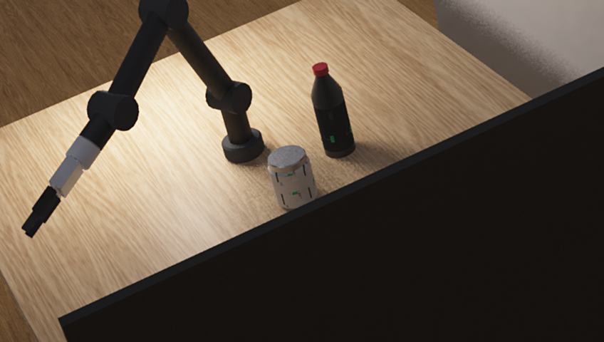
Q1. From the camera, how far is the bottle at column 331, row 114 (meters)? A rough figure will do. Just the number.
A1. 2.9

Q2. From the camera, how far is the spot at column 178, row 198 (meters)? A rough figure will do. Just the number.
A2. 3.0

Q3. From the camera, how far is the jar at column 291, row 177 (meters)? A rough figure will do. Just the number.
A3. 2.8

